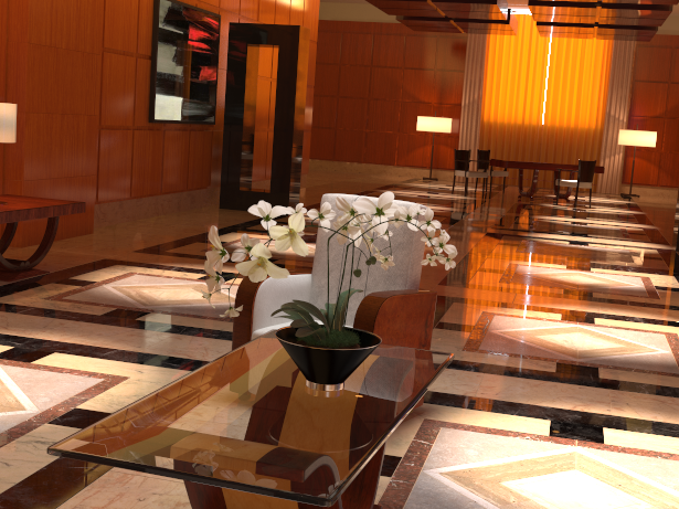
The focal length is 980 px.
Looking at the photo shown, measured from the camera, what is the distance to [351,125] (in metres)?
24.5

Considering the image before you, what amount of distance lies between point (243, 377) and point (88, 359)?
2202mm

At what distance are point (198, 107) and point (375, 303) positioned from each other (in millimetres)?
8892

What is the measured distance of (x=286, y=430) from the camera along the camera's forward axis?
103 inches

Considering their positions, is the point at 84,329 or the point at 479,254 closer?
the point at 84,329

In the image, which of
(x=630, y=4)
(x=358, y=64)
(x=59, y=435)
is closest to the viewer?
(x=59, y=435)

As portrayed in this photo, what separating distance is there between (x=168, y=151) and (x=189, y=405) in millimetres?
9403

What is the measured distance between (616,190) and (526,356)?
18.1 meters

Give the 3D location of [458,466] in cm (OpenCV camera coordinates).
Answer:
(47, 83, 387)

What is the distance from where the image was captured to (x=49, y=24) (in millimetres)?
8672

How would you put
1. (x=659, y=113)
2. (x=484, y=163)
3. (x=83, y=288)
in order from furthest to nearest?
1. (x=659, y=113)
2. (x=484, y=163)
3. (x=83, y=288)

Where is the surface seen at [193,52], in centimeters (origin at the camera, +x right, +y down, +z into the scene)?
(-182, -253, 1219)

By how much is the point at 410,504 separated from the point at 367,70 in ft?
70.6

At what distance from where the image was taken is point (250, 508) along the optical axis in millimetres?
2833

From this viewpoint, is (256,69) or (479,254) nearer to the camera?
(479,254)

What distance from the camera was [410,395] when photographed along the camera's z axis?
3.03 m

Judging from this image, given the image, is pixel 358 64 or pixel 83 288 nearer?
pixel 83 288

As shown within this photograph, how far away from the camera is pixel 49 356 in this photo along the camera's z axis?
5.07m

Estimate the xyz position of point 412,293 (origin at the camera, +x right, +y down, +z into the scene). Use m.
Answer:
(0.32, 0.17, 4.32)

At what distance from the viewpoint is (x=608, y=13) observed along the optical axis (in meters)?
15.7

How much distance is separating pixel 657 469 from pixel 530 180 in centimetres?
2004

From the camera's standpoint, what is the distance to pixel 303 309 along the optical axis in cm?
313

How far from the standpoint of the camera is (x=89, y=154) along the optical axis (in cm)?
965
